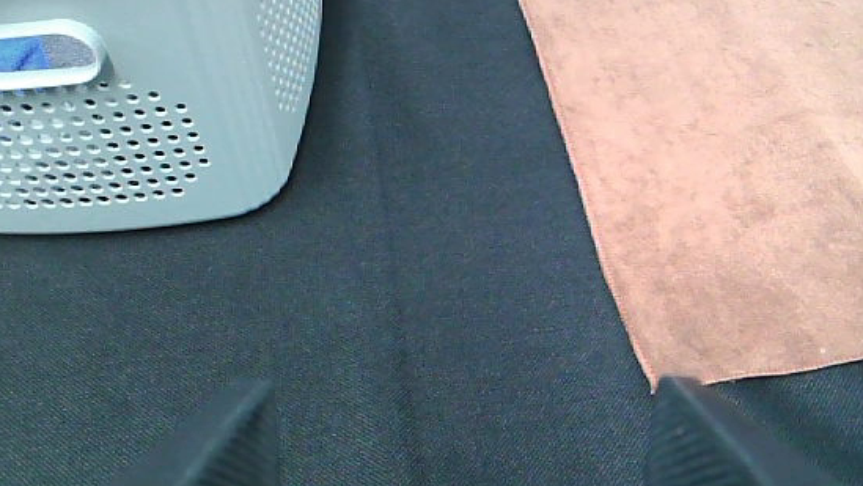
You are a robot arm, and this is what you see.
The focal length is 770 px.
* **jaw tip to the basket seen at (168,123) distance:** 32.6 centimeters.
